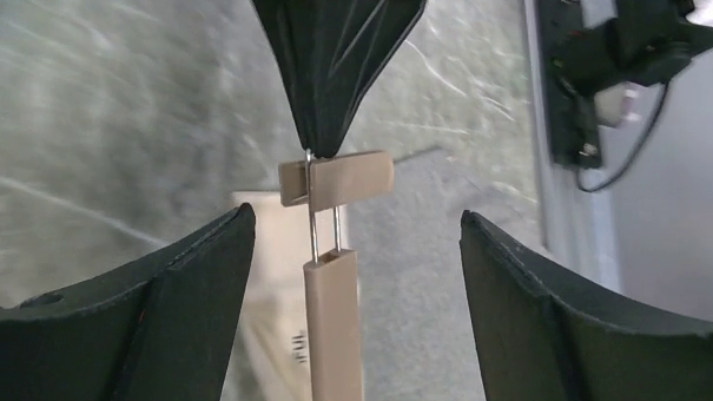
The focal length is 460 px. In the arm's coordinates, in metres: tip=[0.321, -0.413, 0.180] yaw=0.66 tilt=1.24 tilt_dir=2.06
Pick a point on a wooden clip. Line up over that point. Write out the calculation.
Wooden clip: at (347, 179)
Going straight down, the gripper lands at: (255, 264)
Error right in the image ≈ 0.014 m
Error up in the image ≈ 0.027 m
Image right, in the arm's axes = (cos(yaw), sin(yaw)) = (cos(0.66), sin(0.66)) = (0.790, 0.613)
Image up, in the arm's axes = (-sin(yaw), cos(yaw)) = (-0.613, 0.790)
Move = error right · image right + error up · image up = 0.014 · (0.790, 0.613) + 0.027 · (-0.613, 0.790) = (-0.005, 0.030) m
Goal = tip + move = (0.321, -0.413) + (-0.005, 0.030) = (0.316, -0.383) m
Distance to move = √((-0.005)² + 0.030²) = 0.030 m
Already lined up (within 0.02 m)? 0.030 ≥ 0.02, so no
